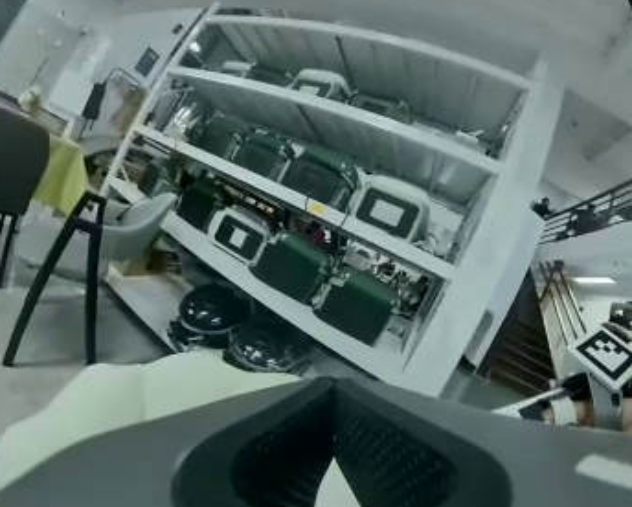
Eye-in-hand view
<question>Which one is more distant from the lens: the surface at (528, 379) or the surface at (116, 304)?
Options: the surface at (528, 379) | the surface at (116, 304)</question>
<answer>the surface at (528, 379)</answer>
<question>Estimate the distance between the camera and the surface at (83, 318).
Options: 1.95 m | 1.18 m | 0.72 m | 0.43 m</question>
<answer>1.18 m</answer>
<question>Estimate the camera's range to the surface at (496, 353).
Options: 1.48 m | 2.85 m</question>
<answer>2.85 m</answer>
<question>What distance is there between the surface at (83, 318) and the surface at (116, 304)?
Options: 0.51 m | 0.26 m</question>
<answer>0.26 m</answer>
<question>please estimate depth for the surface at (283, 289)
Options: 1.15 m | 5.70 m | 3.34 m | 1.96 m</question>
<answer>1.15 m</answer>
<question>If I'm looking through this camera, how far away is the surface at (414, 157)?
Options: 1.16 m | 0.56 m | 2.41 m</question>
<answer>1.16 m</answer>
